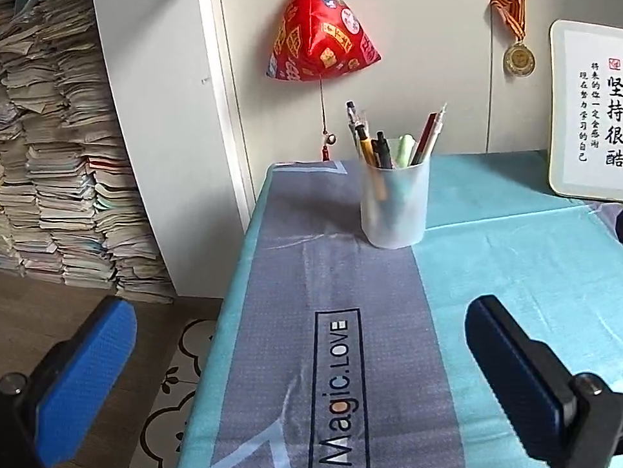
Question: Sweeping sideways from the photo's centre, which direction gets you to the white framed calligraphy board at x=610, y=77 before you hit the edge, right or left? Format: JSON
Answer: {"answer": "right"}

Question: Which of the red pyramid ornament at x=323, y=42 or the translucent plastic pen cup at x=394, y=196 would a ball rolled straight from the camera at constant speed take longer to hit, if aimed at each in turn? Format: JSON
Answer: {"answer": "the red pyramid ornament"}

